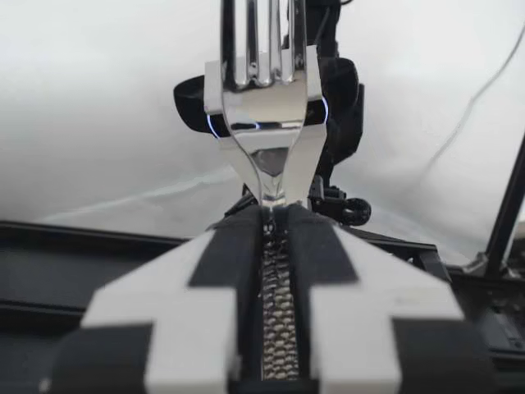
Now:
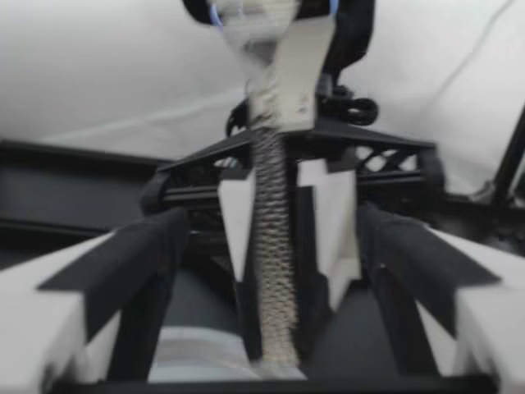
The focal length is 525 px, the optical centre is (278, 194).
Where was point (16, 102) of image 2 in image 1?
[17, 182]
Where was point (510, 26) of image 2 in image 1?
[491, 105]
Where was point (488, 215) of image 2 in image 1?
[482, 286]
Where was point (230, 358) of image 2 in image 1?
out of view
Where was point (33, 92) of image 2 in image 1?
[33, 172]
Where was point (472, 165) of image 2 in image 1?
[463, 236]
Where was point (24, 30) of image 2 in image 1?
[27, 114]
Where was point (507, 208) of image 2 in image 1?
[501, 279]
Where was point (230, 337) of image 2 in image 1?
out of view
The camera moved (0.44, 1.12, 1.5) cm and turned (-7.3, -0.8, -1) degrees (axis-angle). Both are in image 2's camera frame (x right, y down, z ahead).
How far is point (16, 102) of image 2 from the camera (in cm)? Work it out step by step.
Same point in image 1: (17, 182)
Lens distortion: small
With the camera's turn undone = (17, 182) rotated by (7.3, 0.8, 1) degrees = (24, 110)
Disparity in x = 24 - 16 = 8 px, too small to triangulate
Depth ≈ 79.7 cm
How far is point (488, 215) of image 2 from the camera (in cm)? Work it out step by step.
Same point in image 1: (482, 286)
Lens distortion: small
With the camera's turn undone = (482, 286) rotated by (7.3, 0.8, 1) degrees = (486, 222)
Disparity in y = 222 - 215 = 7 px, too small to triangulate
Depth ≈ 70.3 cm
